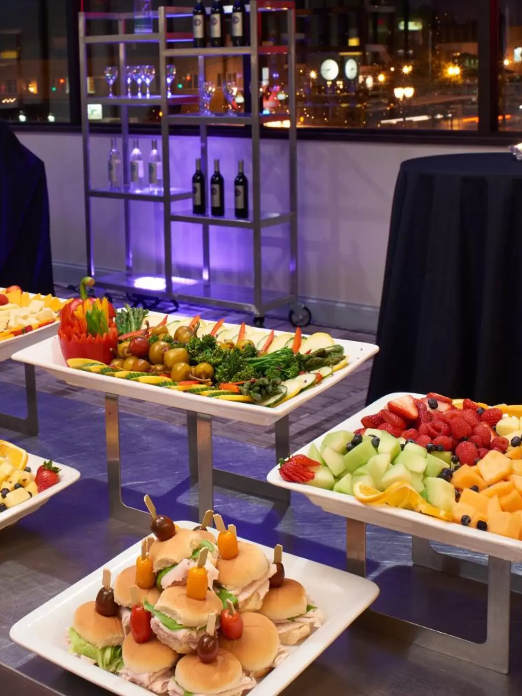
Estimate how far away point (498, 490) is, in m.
1.277
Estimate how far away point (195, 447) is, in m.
1.713
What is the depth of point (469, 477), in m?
1.347
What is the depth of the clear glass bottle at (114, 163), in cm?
574.6
